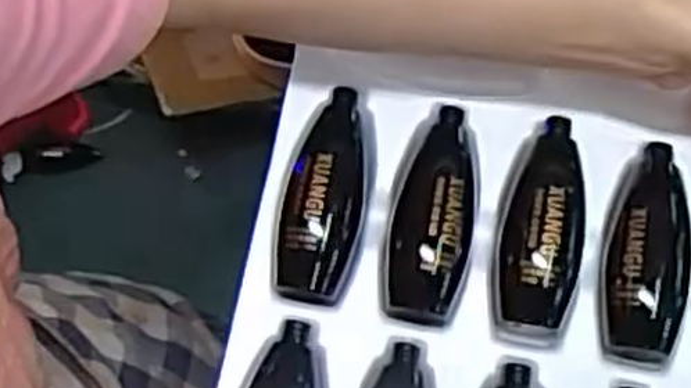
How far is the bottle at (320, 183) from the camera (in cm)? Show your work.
Edges: (346, 87), (303, 303)
Real size ~ 10.3 cm
Size in the image = sqrt((346 - 303)**2 + (303 - 87)**2) = 220 px
Focal length ~ 1010 px
Depth = focal length * real size / size in the image = 1010 * 10.3 / 220 = 47.3 cm
